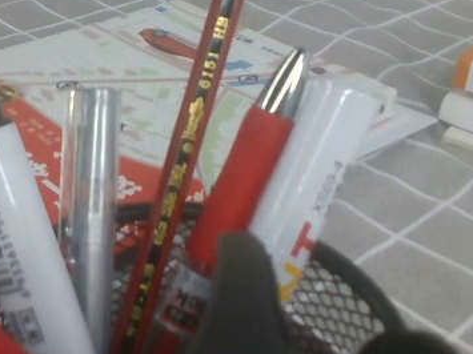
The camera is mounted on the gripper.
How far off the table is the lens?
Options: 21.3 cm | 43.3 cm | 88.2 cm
21.3 cm
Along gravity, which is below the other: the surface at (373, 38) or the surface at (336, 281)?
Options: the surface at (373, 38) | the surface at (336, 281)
the surface at (373, 38)
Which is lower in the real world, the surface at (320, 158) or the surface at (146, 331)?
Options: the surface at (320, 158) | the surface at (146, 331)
the surface at (146, 331)
